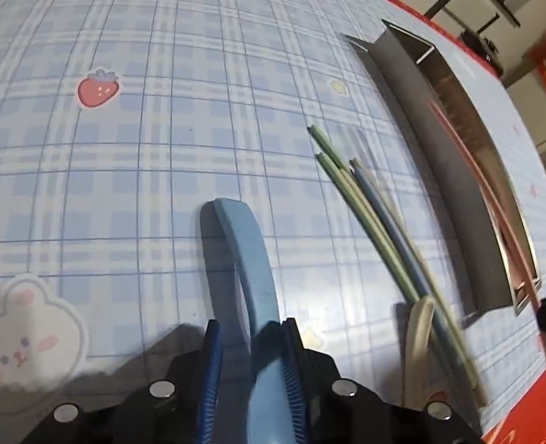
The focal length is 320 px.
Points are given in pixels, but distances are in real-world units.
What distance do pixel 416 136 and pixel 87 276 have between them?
269mm

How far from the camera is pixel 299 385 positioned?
80 millimetres

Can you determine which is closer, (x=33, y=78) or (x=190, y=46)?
(x=33, y=78)

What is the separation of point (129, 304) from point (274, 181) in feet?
0.319

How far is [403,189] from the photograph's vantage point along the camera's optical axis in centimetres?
21.9

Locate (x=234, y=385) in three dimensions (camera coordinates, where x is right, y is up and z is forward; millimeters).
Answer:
(-16, -71, 124)

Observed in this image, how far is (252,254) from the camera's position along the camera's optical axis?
0.432 ft

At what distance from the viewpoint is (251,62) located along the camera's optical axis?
0.658 feet

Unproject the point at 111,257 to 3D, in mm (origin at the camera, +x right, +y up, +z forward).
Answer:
(-69, -14, 122)

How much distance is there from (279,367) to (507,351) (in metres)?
0.262

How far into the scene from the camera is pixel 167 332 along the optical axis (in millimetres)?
121

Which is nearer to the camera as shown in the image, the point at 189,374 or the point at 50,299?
the point at 189,374

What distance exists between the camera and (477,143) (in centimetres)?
27.2

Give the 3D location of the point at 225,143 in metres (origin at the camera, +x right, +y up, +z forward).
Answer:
(-0.025, 0.043, 0.166)

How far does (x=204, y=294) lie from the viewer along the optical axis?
0.438 ft

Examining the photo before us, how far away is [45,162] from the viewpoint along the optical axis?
12.1 centimetres

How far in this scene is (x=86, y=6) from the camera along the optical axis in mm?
164

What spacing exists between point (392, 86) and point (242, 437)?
30.1 cm

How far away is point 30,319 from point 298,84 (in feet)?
0.702

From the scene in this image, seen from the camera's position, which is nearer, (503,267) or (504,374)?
(503,267)

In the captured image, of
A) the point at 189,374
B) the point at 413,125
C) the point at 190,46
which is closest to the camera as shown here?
the point at 189,374

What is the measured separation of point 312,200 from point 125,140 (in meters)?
0.106

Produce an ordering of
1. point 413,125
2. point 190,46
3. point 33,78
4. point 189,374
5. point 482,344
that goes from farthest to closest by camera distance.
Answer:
point 413,125 → point 482,344 → point 190,46 → point 33,78 → point 189,374
